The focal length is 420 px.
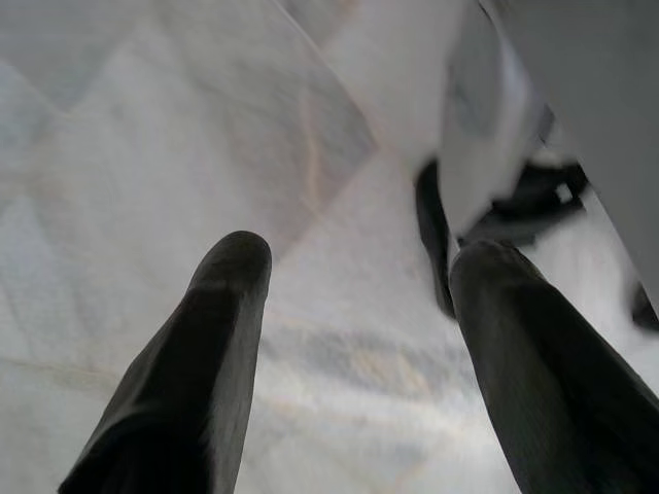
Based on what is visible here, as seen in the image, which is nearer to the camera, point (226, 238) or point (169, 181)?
point (226, 238)

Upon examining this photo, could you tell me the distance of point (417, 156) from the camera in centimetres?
50.7

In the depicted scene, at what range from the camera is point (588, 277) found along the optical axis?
50.9 centimetres

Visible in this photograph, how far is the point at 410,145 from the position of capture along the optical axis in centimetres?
50.7

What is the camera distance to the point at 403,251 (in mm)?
528

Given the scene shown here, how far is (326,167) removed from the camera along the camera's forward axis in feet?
1.719

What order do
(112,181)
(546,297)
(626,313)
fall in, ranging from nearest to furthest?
(546,297) < (626,313) < (112,181)

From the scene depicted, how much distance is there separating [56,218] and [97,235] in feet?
0.210

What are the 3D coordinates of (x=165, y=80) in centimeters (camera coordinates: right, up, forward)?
(-20.9, 21.0, 53.3)

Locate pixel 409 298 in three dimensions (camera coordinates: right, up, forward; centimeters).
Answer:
(10.3, -6.9, 53.7)

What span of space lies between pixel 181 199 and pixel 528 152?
1.550 feet

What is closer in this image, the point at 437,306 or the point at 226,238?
the point at 226,238

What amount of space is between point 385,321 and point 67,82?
1.712 feet

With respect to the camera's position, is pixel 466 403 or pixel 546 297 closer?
pixel 546 297

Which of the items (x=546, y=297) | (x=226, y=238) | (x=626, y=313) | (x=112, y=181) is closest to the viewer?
(x=546, y=297)

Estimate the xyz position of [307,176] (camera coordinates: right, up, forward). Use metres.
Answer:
(-0.028, 0.087, 0.529)

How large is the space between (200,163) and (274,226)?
128mm

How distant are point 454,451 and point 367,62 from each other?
1.702 feet

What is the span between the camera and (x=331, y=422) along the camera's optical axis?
57.5 cm

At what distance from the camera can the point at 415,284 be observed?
533 millimetres

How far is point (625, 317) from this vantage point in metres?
0.513

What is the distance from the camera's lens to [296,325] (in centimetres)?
55.9

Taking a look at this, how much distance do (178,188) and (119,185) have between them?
0.274ft
